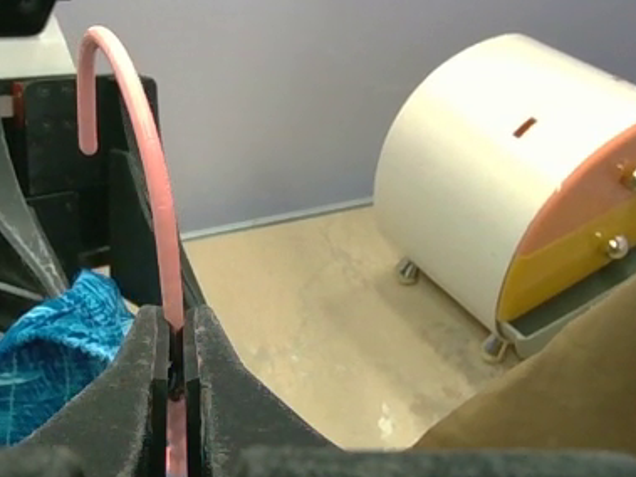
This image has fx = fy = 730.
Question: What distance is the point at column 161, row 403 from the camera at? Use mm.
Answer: I'd estimate 94 millimetres.

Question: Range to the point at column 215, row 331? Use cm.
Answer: I'd say 12.2 centimetres.

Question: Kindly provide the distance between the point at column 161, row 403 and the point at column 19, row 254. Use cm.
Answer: Close to 20.0 centimetres.

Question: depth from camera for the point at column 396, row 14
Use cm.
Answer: It's roughly 81.6 centimetres from the lens.

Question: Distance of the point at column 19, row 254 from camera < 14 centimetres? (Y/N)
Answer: N.

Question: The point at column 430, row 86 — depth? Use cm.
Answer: That's 67.7 centimetres.

